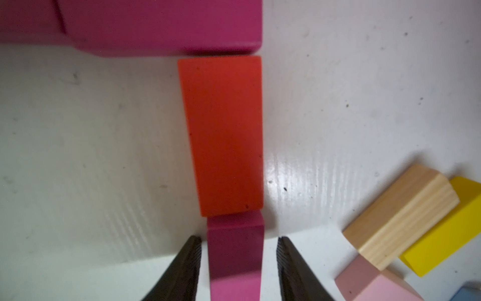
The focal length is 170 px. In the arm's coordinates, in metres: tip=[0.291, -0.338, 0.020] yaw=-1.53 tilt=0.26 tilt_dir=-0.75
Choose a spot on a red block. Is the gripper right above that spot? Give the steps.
Red block: at (223, 135)
Where the gripper would land: (239, 244)
Offset right in the image ≈ -0.008 m
Offset up in the image ≈ 0.062 m
Image right, in the arm's axes = (cos(yaw), sin(yaw)) = (cos(-1.53), sin(-1.53)) = (0.041, -0.999)
Image up, in the arm's axes = (-sin(yaw), cos(yaw)) = (0.999, 0.041)
Move = offset right * image right + offset up * image up = -0.008 * (0.041, -0.999) + 0.062 * (0.999, 0.041) = (0.062, 0.011) m
Target = tip + move = (0.291, -0.338) + (0.062, 0.011) = (0.353, -0.327) m
Length of the move = sqrt(0.062^2 + 0.011^2) = 0.063 m
Lined up (within 0.02 m)? 0.063 >= 0.02, so no
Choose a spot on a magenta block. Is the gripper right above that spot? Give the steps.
Magenta block: at (235, 250)
Where the gripper would land: (239, 244)
Offset right in the image ≈ -0.005 m
Offset up in the image ≈ 0.008 m (measured in the arm's xy plane; from this camera angle, the point appears below the landing spot)
Image right, in the arm's axes = (cos(yaw), sin(yaw)) = (cos(-1.53), sin(-1.53)) = (0.041, -0.999)
Image up, in the arm's axes = (-sin(yaw), cos(yaw)) = (0.999, 0.041)
Move = offset right * image right + offset up * image up = -0.005 * (0.041, -0.999) + 0.008 * (0.999, 0.041) = (0.008, 0.005) m
Target = tip + move = (0.291, -0.338) + (0.008, 0.005) = (0.299, -0.333) m
Length of the move = sqrt(0.008^2 + 0.005^2) = 0.009 m
Lined up (within 0.02 m)? 0.009 < 0.02, so yes
